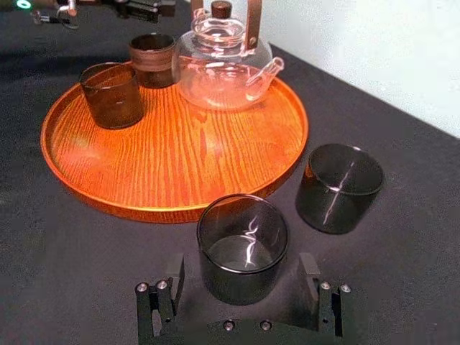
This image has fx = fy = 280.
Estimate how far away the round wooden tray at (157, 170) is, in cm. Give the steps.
Physical span ≈ 28.5 cm
Opposite edges: (44, 155), (303, 148)
Span in the image = √((303 - 44)² + (155 - 148)²) = 259 px
Depth = focal length × physical span / span in the image = 280 × 28.5 / 259 = 30.8 cm
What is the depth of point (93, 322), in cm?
20.5
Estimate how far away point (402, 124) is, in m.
0.386
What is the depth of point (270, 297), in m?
0.221
